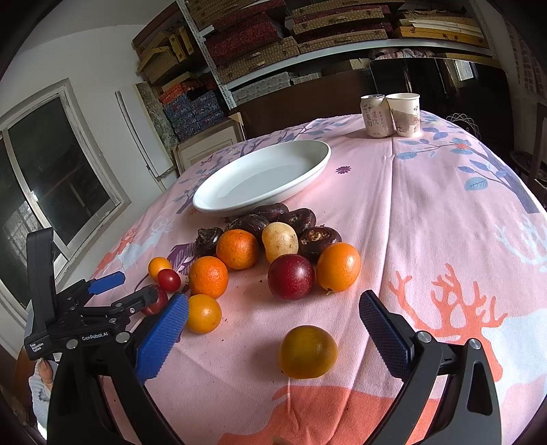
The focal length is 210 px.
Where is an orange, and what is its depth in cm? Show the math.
Position in the image: (238, 249)
Opposite edges: (217, 242), (258, 256)
Span in the image = √((258 - 217)² + (256 - 242)²) = 43 px
Real span ≈ 4.4 cm
Depth = focal length · real span / span in the image = 210 · 4.4 / 43 = 21.5 cm
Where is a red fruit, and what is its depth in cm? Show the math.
Position in the image: (291, 275)
Opposite edges: (267, 277), (314, 277)
Span in the image = 314 - 267 = 47 px
Real span ≈ 3.7 cm
Depth = focal length · real span / span in the image = 210 · 3.7 / 47 = 16.5 cm
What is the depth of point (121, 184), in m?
1.14
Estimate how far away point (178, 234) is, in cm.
36.1
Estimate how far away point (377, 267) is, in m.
0.16
